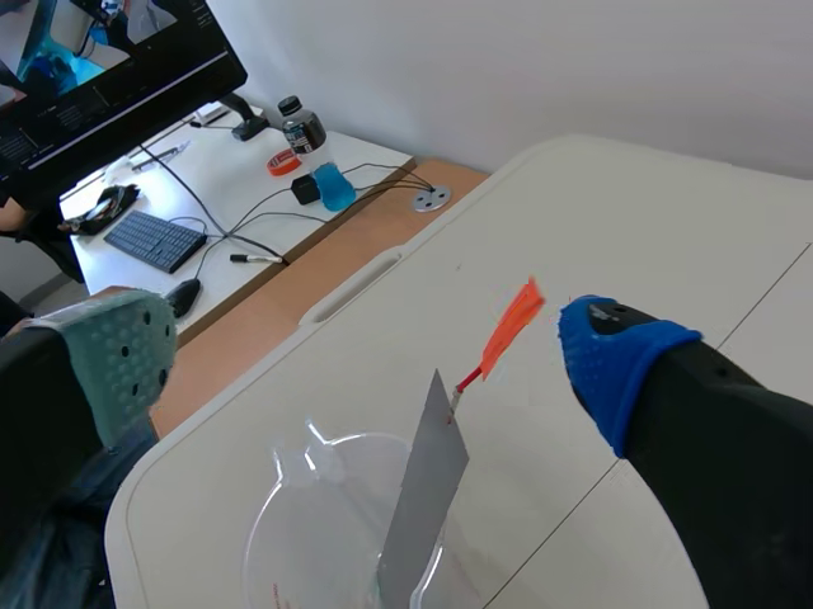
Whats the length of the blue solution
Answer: 9.8 cm
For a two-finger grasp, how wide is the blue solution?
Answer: 6.1 cm
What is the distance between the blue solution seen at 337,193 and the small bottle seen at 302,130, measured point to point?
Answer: 15.0 cm
